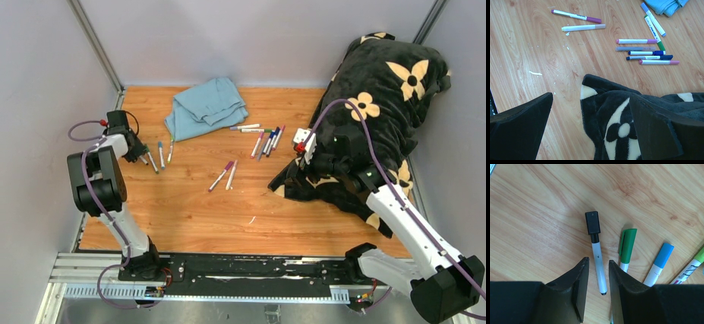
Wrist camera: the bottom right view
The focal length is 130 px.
Which has the lower depth value, the blue cap at <663, 255> or the black cap at <592, 223>?
=> The black cap
depth of the black-capped marker at <597, 260>
Measure in centimetres. A rough figure will do. Spell it out.
=> Fifteen centimetres
How much distance separates the camera from the green cap at <627, 241> (centimetres)? A rough figure will do. Spell it out.
=> Fifteen centimetres
Give me the longest visible dimension of the black cap at <592, 223>. Measure in centimetres. A rough figure will do. Spell it out.
=> Three centimetres
